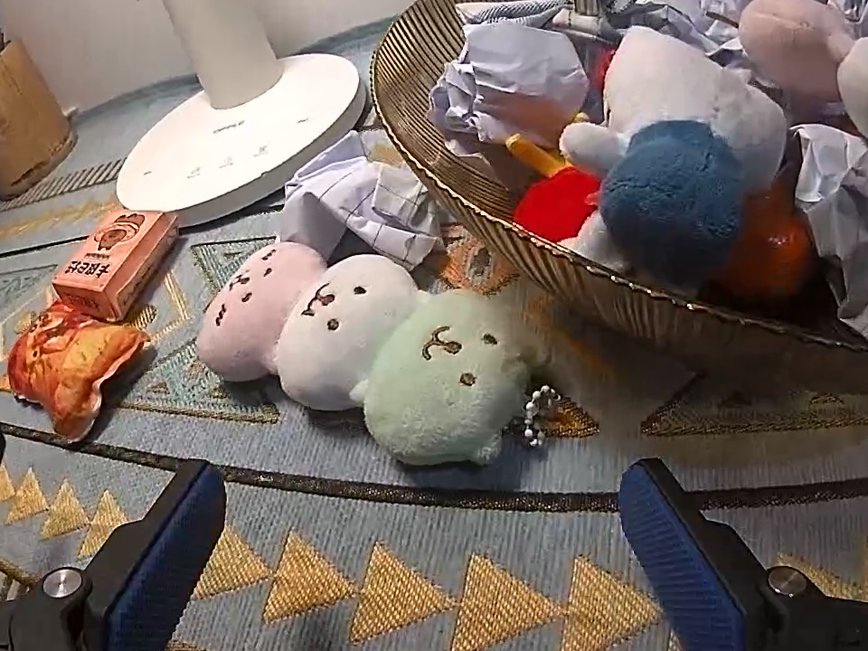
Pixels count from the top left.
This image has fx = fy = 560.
**Question:** What distance separates the white desk lamp from the camera?
[a] 59.7 centimetres
[b] 29.6 centimetres
[c] 84.8 centimetres
[d] 42.0 centimetres
**Answer:** [b] 29.6 centimetres

**Question:** In this image, which is closer: the pen cup seen at (3, 112) or the brown woven basket?
[a] the brown woven basket
[b] the pen cup
**Answer:** [a] the brown woven basket

**Question:** How long is the white plush toy seen at (344, 316) in reality?
[a] 5.2 centimetres
[b] 2.4 centimetres
[c] 1.1 centimetres
**Answer:** [a] 5.2 centimetres

**Question:** Say the depth of the white plush toy seen at (344, 316).
[a] 31.8 centimetres
[b] 15.8 centimetres
[c] 3.9 centimetres
[d] 7.9 centimetres
**Answer:** [b] 15.8 centimetres

